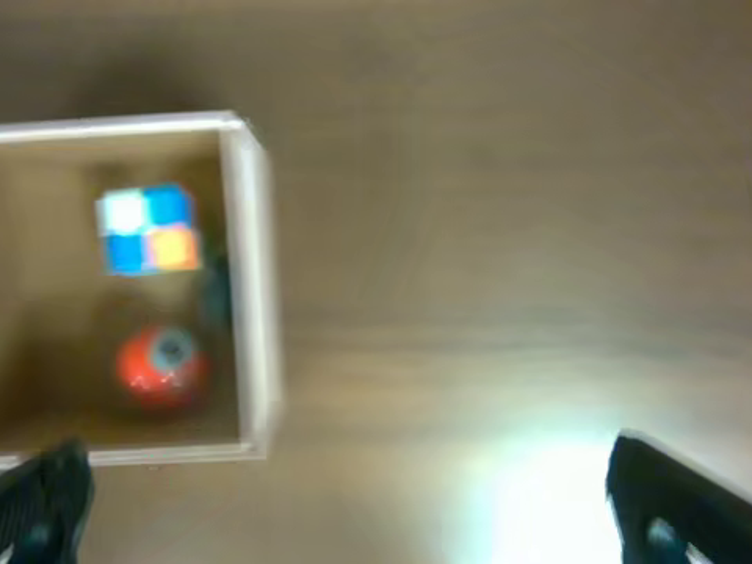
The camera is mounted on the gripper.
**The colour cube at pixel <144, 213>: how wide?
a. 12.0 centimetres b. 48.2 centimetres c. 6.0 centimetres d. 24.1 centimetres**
c.

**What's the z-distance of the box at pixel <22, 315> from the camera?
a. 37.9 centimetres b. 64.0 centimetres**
a.

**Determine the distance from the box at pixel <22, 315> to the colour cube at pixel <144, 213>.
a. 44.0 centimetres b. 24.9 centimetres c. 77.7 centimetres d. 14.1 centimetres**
d.

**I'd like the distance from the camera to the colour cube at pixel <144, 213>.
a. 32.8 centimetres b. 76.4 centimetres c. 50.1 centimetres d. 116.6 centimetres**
a.

